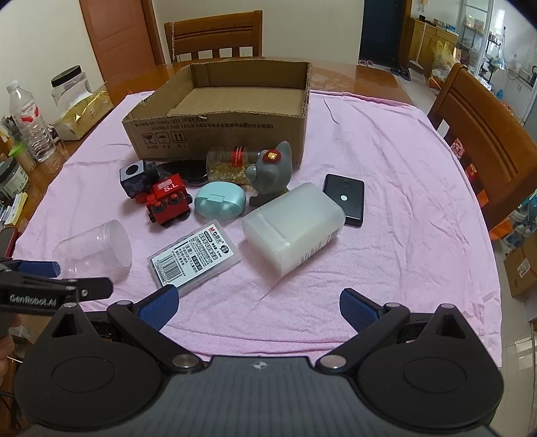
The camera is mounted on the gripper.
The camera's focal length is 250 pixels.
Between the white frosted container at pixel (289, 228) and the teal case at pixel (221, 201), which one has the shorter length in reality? teal case
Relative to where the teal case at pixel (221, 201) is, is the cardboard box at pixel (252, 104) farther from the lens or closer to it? farther
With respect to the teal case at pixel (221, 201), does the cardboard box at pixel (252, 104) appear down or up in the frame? up
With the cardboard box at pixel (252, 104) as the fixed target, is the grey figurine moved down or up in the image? up
